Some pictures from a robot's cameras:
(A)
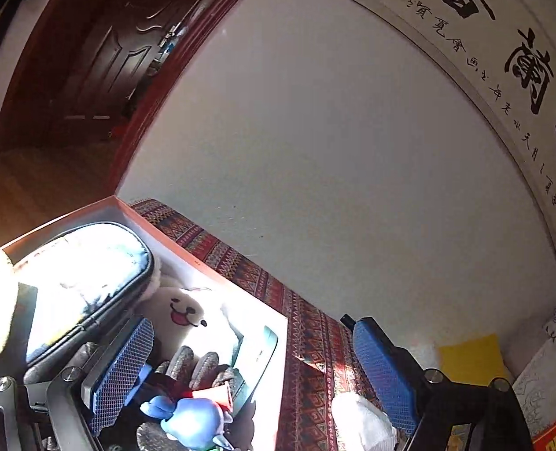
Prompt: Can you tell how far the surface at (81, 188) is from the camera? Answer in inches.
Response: 42.8 inches

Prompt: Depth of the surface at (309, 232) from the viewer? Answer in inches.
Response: 31.5 inches

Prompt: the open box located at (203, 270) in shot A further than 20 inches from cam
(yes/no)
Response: no

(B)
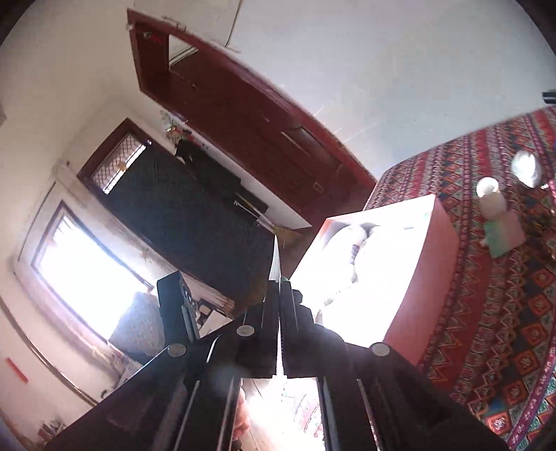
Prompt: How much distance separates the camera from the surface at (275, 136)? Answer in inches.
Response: 68.3 inches

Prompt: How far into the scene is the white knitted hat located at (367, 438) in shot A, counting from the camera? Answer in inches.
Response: 14.8 inches

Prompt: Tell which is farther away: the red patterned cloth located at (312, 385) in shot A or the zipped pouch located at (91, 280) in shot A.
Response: the red patterned cloth

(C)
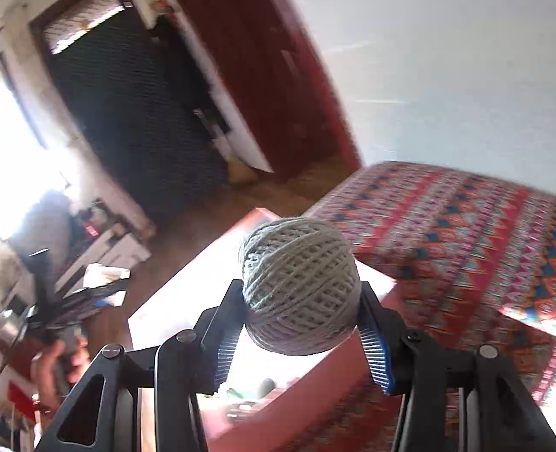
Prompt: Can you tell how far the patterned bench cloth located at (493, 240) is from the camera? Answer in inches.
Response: 12.3 inches

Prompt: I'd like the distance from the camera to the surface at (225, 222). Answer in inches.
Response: 73.0 inches

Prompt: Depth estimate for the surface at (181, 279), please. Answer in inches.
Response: 19.1 inches

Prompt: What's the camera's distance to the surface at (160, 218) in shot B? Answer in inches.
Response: 80.0 inches

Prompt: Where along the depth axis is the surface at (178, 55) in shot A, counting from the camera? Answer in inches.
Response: 25.7 inches

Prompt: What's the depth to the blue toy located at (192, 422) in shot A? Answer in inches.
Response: 6.6 inches

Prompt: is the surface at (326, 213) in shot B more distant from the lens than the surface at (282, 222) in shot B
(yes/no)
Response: no

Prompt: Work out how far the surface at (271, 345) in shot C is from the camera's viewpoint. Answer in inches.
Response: 4.1 inches

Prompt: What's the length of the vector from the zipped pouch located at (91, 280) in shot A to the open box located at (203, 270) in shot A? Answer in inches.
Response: 7.0 inches

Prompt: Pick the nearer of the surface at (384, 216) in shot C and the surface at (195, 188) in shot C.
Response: the surface at (384, 216) in shot C

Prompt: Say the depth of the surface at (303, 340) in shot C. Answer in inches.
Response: 3.9 inches

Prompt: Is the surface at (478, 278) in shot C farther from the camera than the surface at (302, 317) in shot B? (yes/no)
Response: yes

